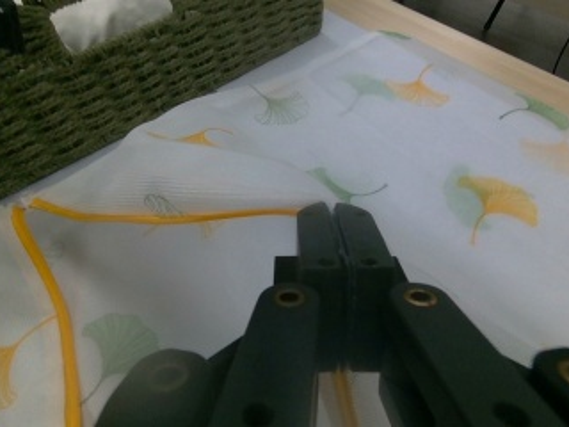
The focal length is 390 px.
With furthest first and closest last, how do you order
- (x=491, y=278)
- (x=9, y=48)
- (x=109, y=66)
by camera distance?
1. (x=109, y=66)
2. (x=491, y=278)
3. (x=9, y=48)

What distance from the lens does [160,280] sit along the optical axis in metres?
0.233

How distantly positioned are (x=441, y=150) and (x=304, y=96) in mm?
122

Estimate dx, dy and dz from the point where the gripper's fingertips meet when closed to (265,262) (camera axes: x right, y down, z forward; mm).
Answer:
(-23, 23, 124)

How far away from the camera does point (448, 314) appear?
6.3 cm

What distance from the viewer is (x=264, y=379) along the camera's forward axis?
0.051 m

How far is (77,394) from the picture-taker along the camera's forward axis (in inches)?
7.84

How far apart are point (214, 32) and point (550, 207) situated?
0.922ft

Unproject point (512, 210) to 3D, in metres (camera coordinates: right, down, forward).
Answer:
(0.152, -0.002, 0.252)

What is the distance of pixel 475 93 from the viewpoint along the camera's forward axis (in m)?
0.323

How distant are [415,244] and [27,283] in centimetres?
23.9

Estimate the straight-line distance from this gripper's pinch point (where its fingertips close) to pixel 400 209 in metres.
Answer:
0.159

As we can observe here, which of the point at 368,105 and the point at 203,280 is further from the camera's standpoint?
the point at 368,105

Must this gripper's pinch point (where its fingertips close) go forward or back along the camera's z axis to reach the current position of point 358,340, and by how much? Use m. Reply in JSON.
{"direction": "back", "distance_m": 0.035}

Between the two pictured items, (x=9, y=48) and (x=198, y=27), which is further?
(x=198, y=27)

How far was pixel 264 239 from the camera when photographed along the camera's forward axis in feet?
0.805

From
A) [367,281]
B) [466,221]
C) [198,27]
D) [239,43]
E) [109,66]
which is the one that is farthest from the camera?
[239,43]

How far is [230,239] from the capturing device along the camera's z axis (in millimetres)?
247

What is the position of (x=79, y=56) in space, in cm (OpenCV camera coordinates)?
(-13.7, -10.5, 26.0)

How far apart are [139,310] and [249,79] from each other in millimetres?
226

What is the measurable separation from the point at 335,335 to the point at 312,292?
0.013 metres

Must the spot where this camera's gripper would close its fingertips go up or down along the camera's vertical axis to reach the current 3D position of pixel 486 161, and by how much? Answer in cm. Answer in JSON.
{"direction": "up", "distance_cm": 4.5}

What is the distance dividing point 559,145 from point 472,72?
0.106 m

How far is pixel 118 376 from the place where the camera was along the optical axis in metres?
0.203

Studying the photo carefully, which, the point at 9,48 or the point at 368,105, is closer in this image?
the point at 9,48

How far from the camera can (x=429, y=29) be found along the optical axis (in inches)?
16.35

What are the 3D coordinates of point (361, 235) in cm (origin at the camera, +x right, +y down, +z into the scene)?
(1.8, 0.5, 9.1)
